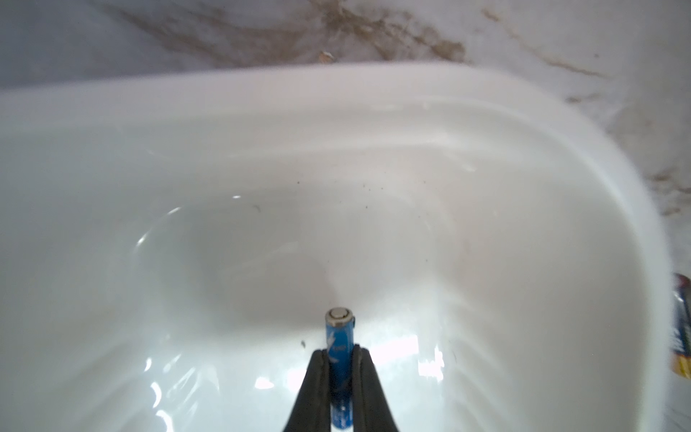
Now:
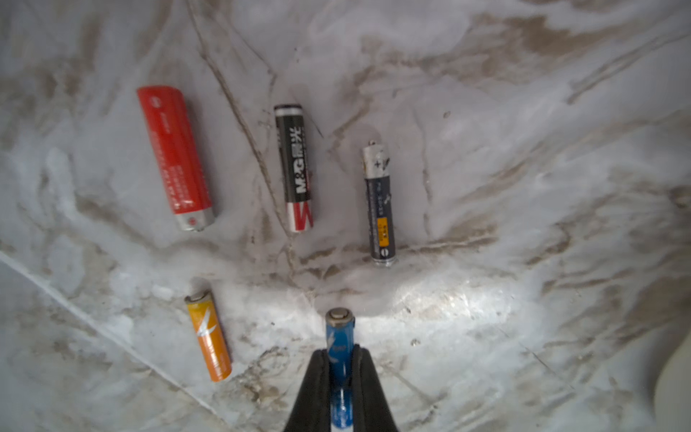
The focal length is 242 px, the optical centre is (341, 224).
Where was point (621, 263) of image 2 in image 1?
out of view
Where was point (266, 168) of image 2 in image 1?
out of view
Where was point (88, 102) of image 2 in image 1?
out of view
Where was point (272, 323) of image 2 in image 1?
out of view
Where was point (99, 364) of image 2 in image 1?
out of view
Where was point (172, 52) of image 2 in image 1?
out of view
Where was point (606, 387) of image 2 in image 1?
out of view
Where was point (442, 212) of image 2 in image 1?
out of view
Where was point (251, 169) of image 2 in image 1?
out of view
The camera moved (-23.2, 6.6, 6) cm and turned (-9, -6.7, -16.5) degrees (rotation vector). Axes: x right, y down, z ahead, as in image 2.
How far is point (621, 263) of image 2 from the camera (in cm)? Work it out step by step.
Same point in image 1: out of view, so can't triangulate
Estimated depth ~ 9.0 cm
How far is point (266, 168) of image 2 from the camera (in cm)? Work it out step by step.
Same point in image 1: out of view, so can't triangulate
Estimated depth ~ 9.6 cm
